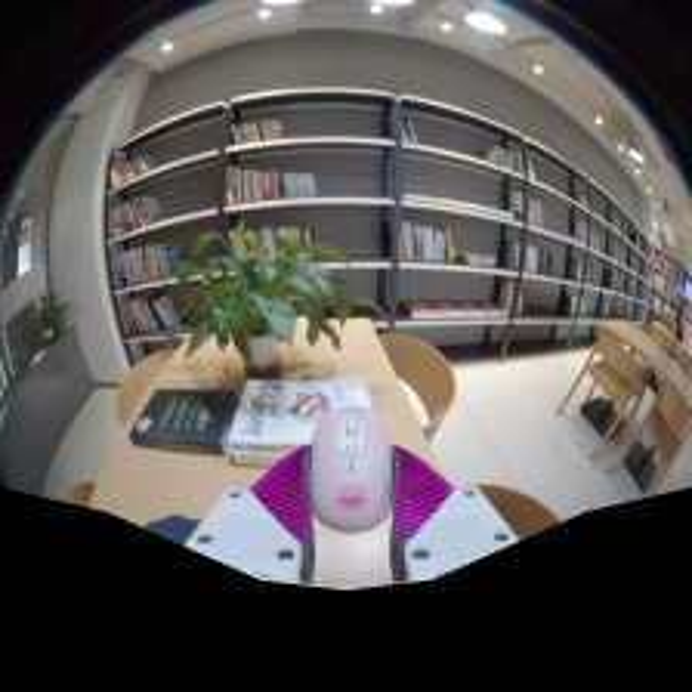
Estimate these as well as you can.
**Question:** At what distance from the camera does the point at (384, 301) appear?
Options: 2.06 meters | 1.07 meters
**Answer:** 2.06 meters

**Question:** Looking from the camera, how much further away is the point at (560, 236) than the point at (270, 347)?
Options: 1.88 meters | 1.07 meters | 3.31 meters
**Answer:** 1.07 meters

**Question:** Tell me if the point at (573, 344) is beyond 1.8 meters from the camera.
Options: No | Yes
**Answer:** Yes

**Question:** Distance of the point at (242, 140) from the lens?
Options: 0.74 meters | 2.37 meters | 1.32 meters | 0.41 meters
**Answer:** 1.32 meters

**Question:** what's the real distance the point at (560, 236) to the point at (270, 347)
Options: 2.58 meters | 1.39 meters | 4.80 meters | 8.90 meters
**Answer:** 2.58 meters

**Question:** How far apart, point to point, are the point at (573, 344) and the point at (434, 162)?
Options: 1.68 meters | 2.82 meters
**Answer:** 2.82 meters

**Question:** How far is the point at (523, 177) from where the picture was taken?
Options: 0.77 meters | 1.45 meters
**Answer:** 1.45 meters

**Question:** What's the depth of the point at (434, 162) in this frame?
Options: 1.66 meters | 0.85 meters
**Answer:** 1.66 meters

